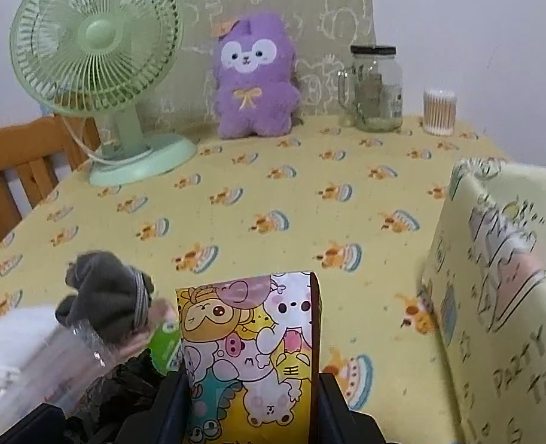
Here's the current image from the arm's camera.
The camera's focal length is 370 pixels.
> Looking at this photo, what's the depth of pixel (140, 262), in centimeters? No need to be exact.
30 cm.
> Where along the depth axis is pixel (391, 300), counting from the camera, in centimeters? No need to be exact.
23 cm.
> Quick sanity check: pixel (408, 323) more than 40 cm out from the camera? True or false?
False.
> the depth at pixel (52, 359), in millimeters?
154 mm.
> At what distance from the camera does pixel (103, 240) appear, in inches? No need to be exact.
14 in.
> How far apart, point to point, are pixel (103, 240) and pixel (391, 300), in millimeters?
277 mm.
